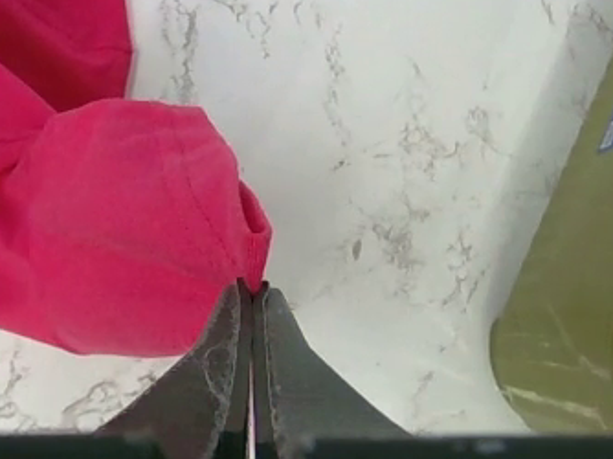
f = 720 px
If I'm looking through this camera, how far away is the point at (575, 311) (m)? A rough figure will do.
Its depth is about 0.36 metres.
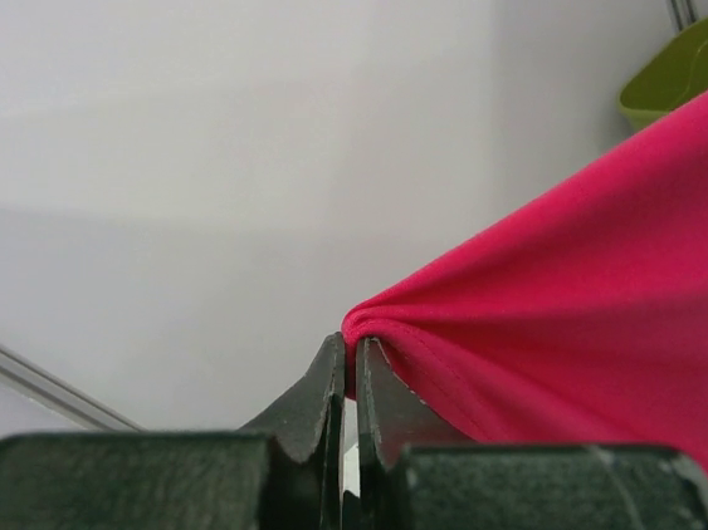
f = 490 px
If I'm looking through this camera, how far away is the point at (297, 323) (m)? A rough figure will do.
Its depth is about 0.82 metres.
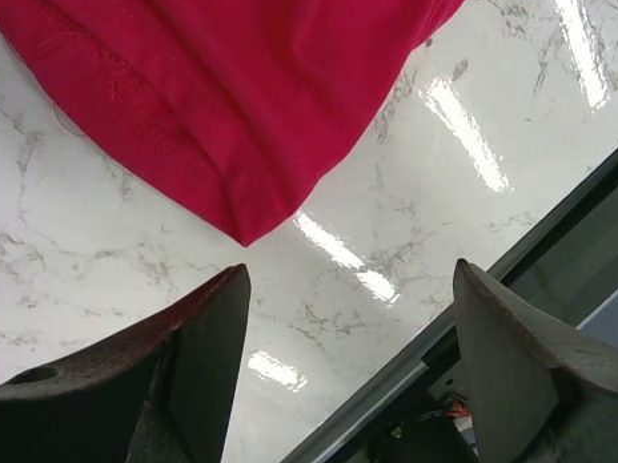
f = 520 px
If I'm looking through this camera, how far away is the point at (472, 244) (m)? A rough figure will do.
Its depth is about 0.31 metres.
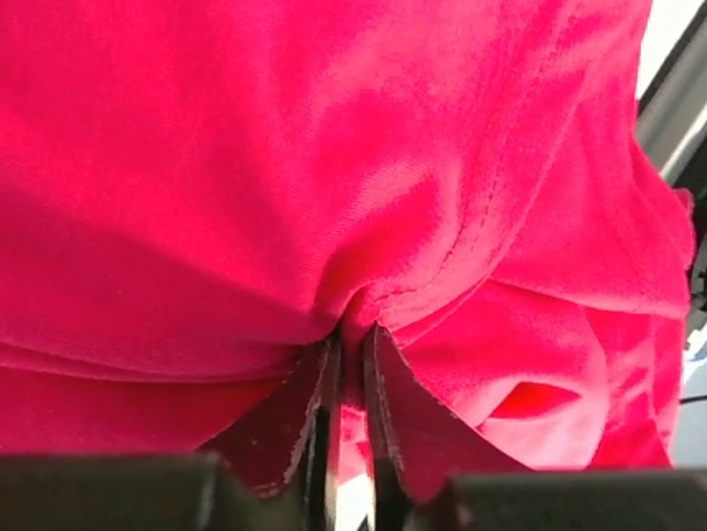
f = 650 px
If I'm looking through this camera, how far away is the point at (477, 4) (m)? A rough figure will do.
Its depth is about 0.13 metres.
